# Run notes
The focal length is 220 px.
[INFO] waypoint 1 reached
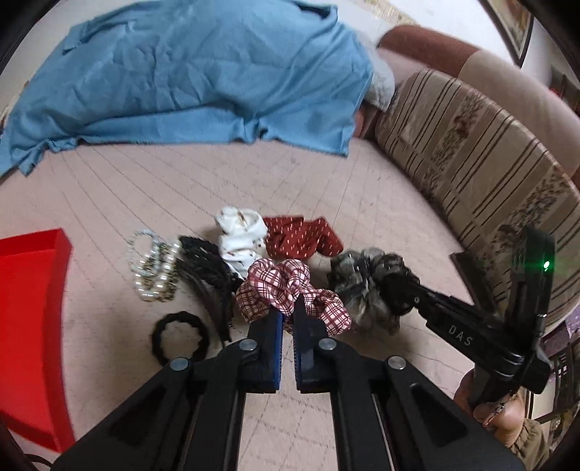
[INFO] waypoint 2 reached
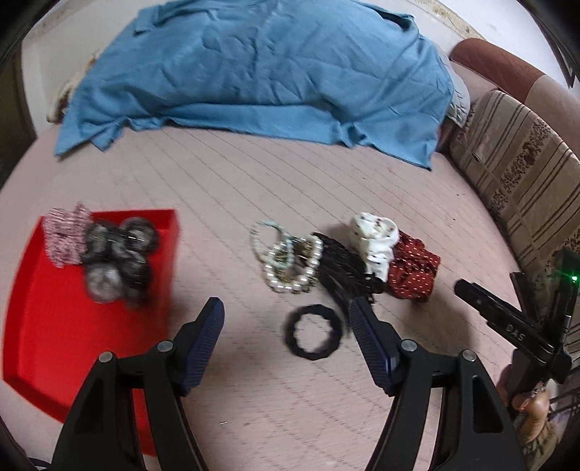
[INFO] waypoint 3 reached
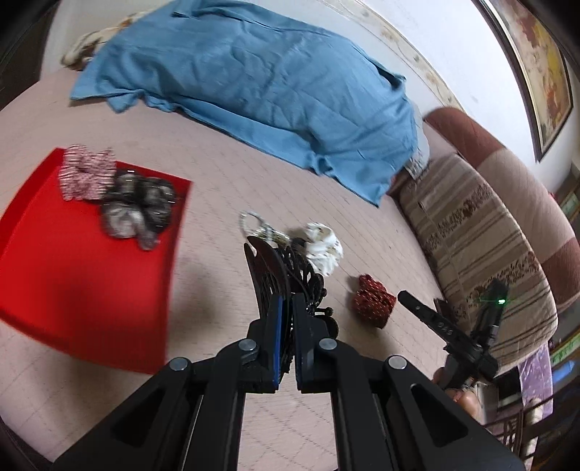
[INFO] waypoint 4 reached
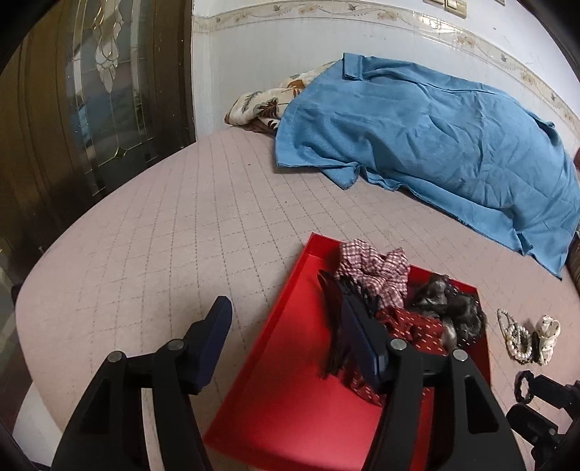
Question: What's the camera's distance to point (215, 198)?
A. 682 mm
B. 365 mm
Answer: B.

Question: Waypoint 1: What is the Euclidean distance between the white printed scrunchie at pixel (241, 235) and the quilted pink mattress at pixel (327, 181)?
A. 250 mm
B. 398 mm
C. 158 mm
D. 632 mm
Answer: A.

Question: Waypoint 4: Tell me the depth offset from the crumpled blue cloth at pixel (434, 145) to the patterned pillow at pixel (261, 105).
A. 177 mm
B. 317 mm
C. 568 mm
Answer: A.

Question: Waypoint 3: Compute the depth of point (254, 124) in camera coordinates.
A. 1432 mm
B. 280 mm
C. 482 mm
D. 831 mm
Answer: C.

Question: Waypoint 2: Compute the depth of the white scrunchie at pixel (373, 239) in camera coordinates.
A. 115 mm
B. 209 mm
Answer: B.

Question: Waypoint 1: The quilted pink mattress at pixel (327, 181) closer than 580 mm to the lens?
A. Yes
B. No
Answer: A.

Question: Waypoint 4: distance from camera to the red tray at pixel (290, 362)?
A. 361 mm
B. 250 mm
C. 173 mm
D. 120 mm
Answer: C.

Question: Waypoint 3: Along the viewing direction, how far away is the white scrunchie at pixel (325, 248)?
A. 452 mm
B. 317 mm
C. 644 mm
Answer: B.

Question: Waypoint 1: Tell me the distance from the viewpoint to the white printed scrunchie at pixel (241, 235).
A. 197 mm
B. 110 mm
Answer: A.

